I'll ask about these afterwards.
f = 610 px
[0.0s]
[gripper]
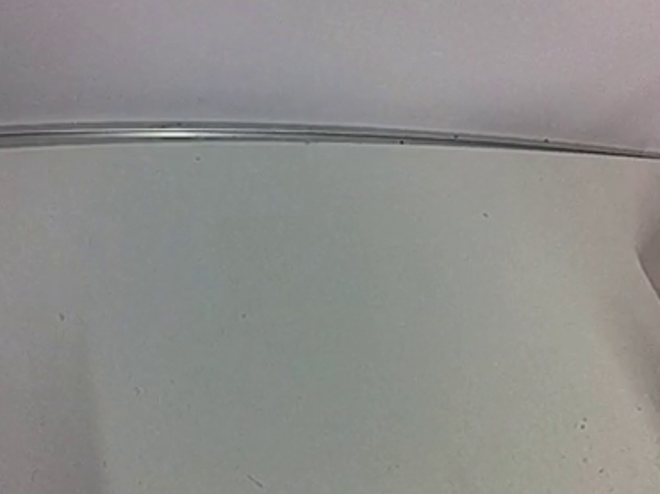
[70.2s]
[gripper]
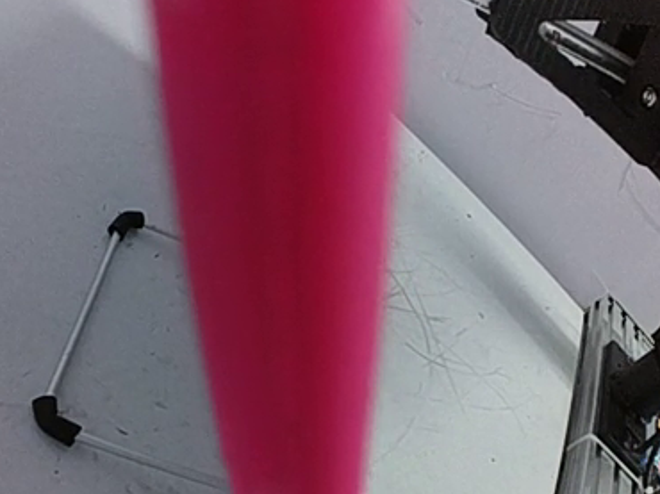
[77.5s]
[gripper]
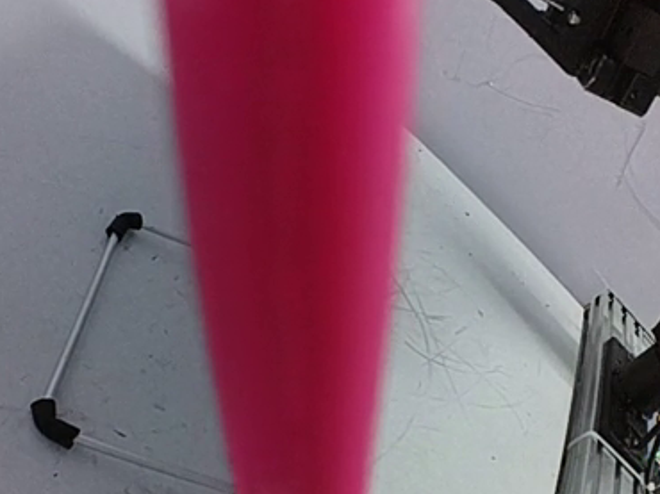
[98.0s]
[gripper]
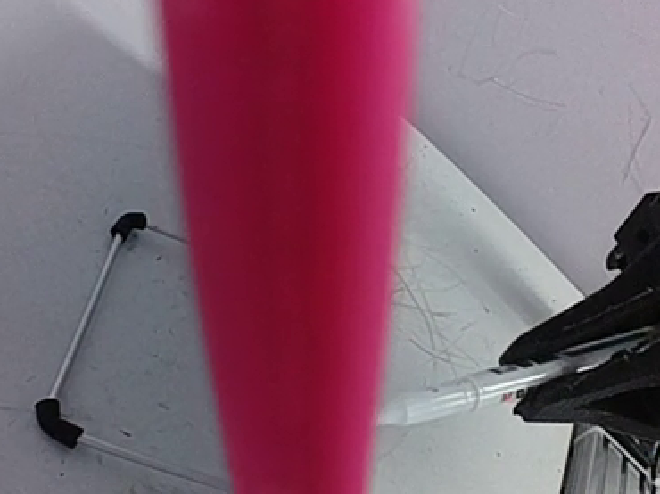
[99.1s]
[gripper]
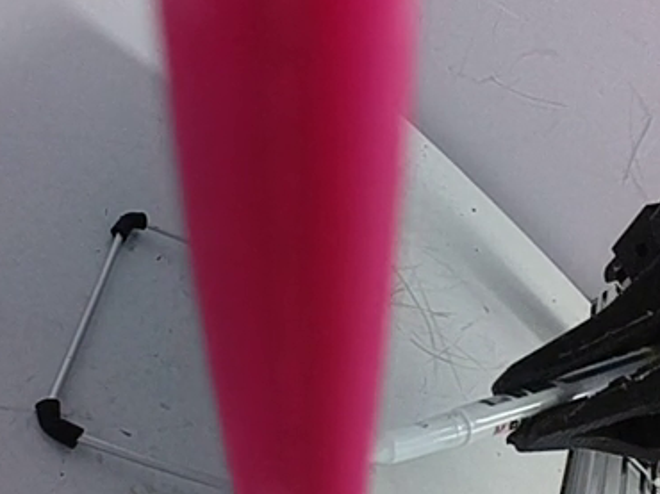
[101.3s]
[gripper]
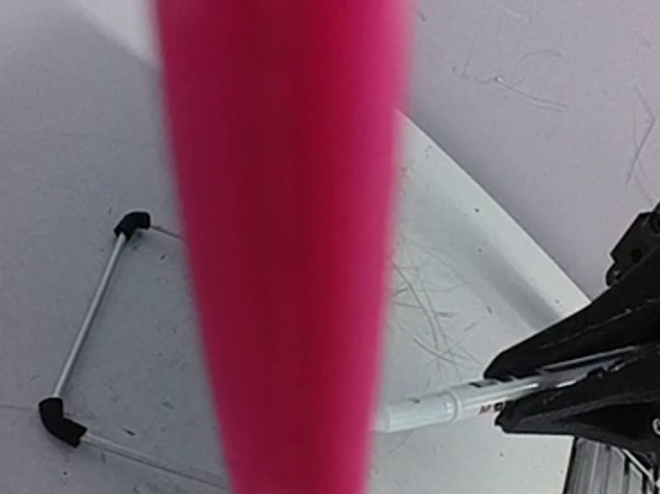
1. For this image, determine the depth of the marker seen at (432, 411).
approximately 156 mm
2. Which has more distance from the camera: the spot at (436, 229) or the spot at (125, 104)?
the spot at (436, 229)
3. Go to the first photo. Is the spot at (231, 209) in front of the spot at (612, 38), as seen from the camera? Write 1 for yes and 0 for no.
1
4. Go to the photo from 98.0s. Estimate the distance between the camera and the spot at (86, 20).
approximately 488 mm
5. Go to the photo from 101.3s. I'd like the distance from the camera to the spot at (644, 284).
approximately 171 mm
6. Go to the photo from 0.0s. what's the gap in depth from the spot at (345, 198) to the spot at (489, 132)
approximately 166 mm
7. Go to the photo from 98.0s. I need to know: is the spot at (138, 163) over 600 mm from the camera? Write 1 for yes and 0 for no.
0
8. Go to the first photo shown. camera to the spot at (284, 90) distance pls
approximately 578 mm
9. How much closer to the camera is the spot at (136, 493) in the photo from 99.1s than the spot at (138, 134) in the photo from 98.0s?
176 mm
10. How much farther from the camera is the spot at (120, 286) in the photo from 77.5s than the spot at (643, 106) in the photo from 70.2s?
145 mm
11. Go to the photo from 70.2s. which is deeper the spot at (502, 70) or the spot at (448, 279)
the spot at (502, 70)
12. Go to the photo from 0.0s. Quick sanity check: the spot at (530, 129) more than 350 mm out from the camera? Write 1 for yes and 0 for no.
1
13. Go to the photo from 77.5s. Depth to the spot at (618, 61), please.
approximately 229 mm
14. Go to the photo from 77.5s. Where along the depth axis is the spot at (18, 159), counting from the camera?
approximately 344 mm
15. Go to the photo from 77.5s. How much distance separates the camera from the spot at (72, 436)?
approximately 252 mm
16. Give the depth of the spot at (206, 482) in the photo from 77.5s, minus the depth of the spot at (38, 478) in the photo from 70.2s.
51 mm
